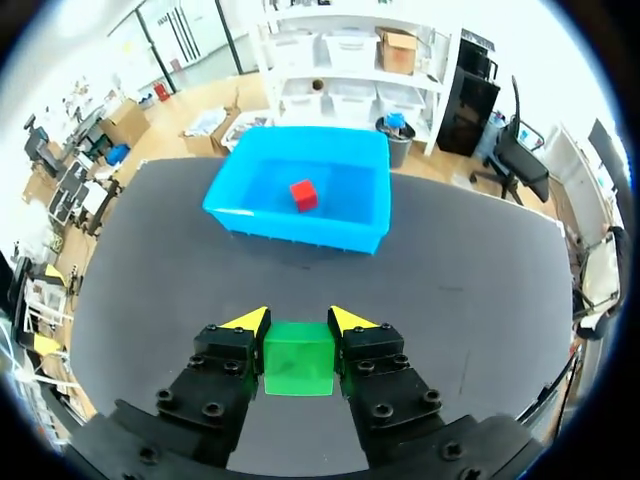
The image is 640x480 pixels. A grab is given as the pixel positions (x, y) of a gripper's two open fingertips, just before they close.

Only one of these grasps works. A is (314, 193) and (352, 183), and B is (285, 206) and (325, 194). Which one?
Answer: B

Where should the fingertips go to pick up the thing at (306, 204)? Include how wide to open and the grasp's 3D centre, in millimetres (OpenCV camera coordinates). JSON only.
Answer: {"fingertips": [[288, 206], [321, 194]], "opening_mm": 52, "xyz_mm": [-5, -48, 303]}

